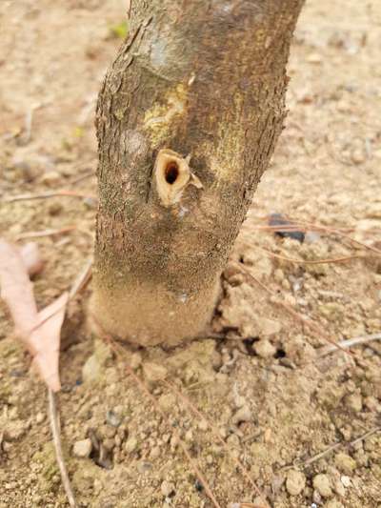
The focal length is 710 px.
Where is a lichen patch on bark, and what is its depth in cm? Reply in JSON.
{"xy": [166, 114], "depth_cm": 31.3}
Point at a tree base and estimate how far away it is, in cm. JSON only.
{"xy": [151, 314], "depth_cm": 40.3}
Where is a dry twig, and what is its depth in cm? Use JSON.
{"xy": [293, 312], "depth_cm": 44.0}
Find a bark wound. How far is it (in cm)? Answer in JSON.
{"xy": [173, 176], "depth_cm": 32.2}
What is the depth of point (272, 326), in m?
0.433
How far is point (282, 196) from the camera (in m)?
0.509
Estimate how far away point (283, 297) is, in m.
0.448
